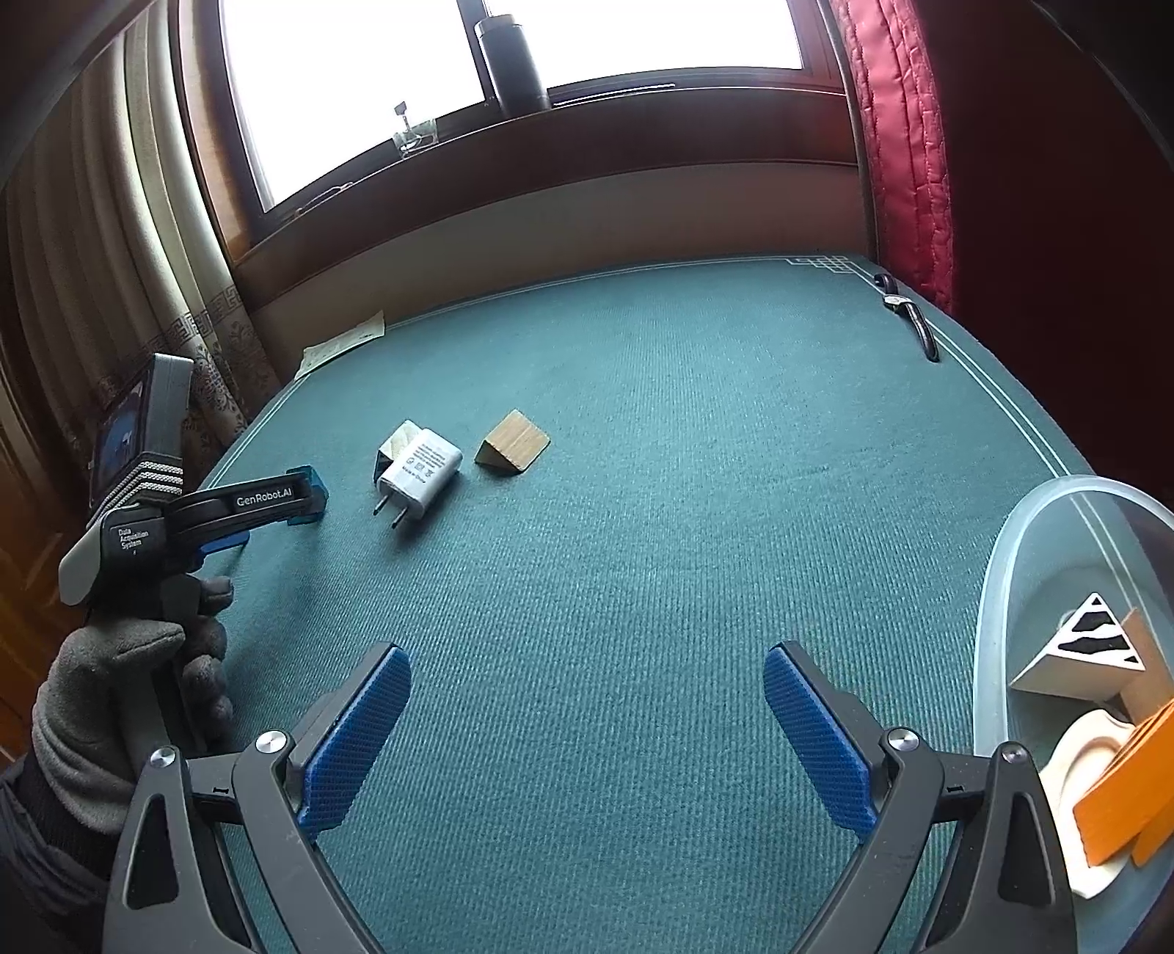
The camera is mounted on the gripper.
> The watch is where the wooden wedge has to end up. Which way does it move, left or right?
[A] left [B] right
B
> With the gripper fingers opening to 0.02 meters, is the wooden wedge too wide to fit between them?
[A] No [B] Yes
B
